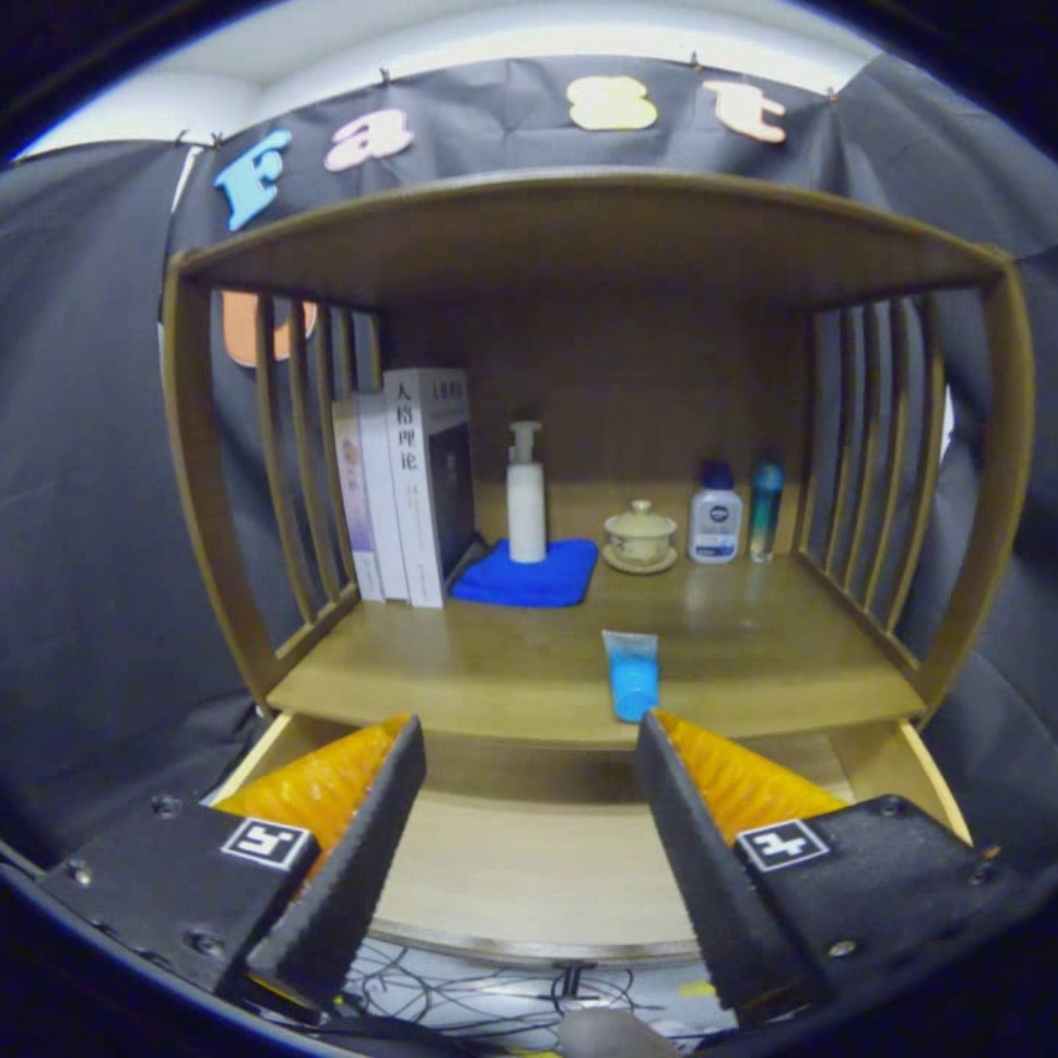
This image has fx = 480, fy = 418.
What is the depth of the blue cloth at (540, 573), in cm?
51.8
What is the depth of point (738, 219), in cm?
20.0
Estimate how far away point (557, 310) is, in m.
0.501
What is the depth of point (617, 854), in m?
0.280
